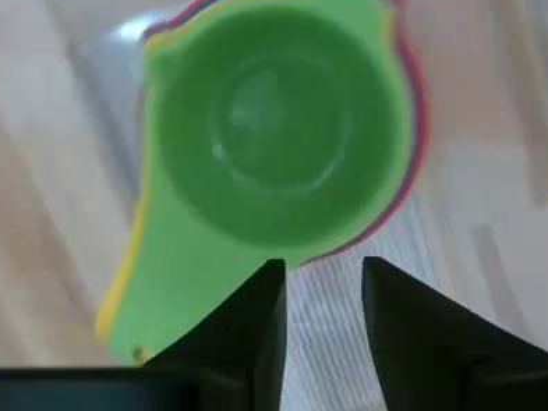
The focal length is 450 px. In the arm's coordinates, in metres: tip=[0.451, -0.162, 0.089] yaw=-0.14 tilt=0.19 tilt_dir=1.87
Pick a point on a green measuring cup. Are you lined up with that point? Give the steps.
Green measuring cup: at (279, 99)
Spot straight below the gripper: (322, 209)
Offset right in the picture ≈ -0.013 m
Offset up in the picture ≈ 0.045 m
Picture right, in the arm's axes = (cos(yaw), sin(yaw)) = (cos(-0.14), sin(-0.14)) = (0.990, -0.140)
Picture up, in the arm's axes = (-sin(yaw), cos(yaw)) = (0.140, 0.990)
Move = offset right · picture right + offset up · picture up = -0.013 · (0.990, -0.140) + 0.045 · (0.140, 0.990) = (-0.007, 0.046) m
Target = tip + move = (0.451, -0.162) + (-0.007, 0.046) = (0.444, -0.116) m
Distance to move = √((-0.007)² + 0.046²) = 0.047 m
Lined up (within 0.02 m)? 0.047 ≥ 0.02, so no
